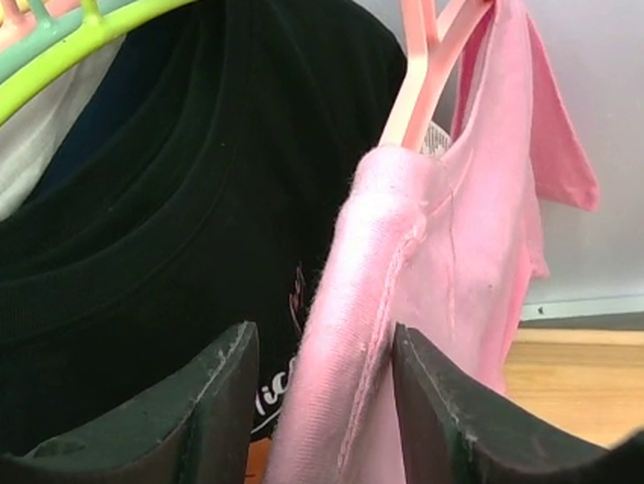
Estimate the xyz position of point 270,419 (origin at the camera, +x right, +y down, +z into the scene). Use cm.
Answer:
(-2.5, 8.6, 28.4)

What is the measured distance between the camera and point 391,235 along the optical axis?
160 millimetres

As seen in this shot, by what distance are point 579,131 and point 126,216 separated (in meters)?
0.411

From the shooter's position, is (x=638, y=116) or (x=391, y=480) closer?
(x=391, y=480)

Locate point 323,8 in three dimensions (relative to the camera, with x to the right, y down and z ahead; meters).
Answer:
(0.001, -0.115, 0.298)

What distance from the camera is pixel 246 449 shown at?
0.414 feet

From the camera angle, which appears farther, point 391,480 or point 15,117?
point 15,117

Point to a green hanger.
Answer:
[25,73]

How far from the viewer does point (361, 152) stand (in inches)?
14.09

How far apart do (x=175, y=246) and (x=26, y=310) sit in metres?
0.061

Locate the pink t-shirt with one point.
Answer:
[464,261]

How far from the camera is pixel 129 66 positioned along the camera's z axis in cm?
24.8

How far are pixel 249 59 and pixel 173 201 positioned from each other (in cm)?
7.1

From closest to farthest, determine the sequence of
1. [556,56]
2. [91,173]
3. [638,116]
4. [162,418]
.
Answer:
[162,418], [91,173], [556,56], [638,116]

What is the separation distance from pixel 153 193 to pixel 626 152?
0.442 metres

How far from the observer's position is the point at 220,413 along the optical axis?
0.321 feet

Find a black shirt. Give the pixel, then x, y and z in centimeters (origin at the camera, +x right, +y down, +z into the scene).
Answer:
(159, 231), at (-5.9, -0.4, 21.8)

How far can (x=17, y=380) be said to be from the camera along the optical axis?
176mm

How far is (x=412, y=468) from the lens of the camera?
10.7cm

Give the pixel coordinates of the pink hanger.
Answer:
(409,17)

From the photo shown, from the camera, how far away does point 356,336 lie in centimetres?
14.3
